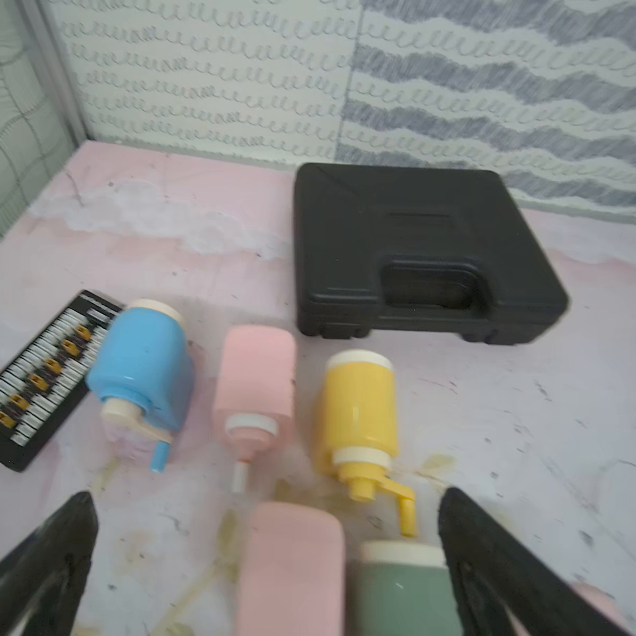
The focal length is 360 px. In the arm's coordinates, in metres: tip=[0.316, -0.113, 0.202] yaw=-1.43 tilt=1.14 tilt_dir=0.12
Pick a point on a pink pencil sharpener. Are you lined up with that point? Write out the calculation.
Pink pencil sharpener: at (290, 567)
Where the gripper would land, going straight down: (256, 557)
Error right in the image ≈ 0.017 m
Error up in the image ≈ -0.004 m
Image right, in the arm's axes = (cos(yaw), sin(yaw)) = (cos(-1.43), sin(-1.43)) = (0.140, -0.990)
Image up, in the arm's axes = (-sin(yaw), cos(yaw)) = (0.990, 0.140)
Move = error right × image right + error up × image up = 0.017 × (0.140, -0.990) + (-0.004) × (0.990, 0.140) = (-0.002, -0.017) m
Target = tip + move = (0.316, -0.113) + (-0.002, -0.017) = (0.314, -0.130) m
Length of the move = √((-0.002)² + (-0.017)²) = 0.017 m
Lined up (within 0.02 m)? 0.017 < 0.02, so yes
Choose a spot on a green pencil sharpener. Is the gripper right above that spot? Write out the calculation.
Green pencil sharpener: at (405, 589)
Where the gripper would land, going straight down: (256, 557)
Error right in the image ≈ 0.073 m
Error up in the image ≈ -0.012 m
Image right, in the arm's axes = (cos(yaw), sin(yaw)) = (cos(-1.43), sin(-1.43)) = (0.140, -0.990)
Image up, in the arm's axes = (-sin(yaw), cos(yaw)) = (0.990, 0.140)
Move = error right × image right + error up × image up = 0.073 × (0.140, -0.990) + (-0.012) × (0.990, 0.140) = (-0.002, -0.074) m
Target = tip + move = (0.316, -0.113) + (-0.002, -0.074) = (0.314, -0.187) m
Length of the move = √((-0.002)² + (-0.074)²) = 0.074 m
Lined up (within 0.02 m)? 0.074 ≥ 0.02, so no
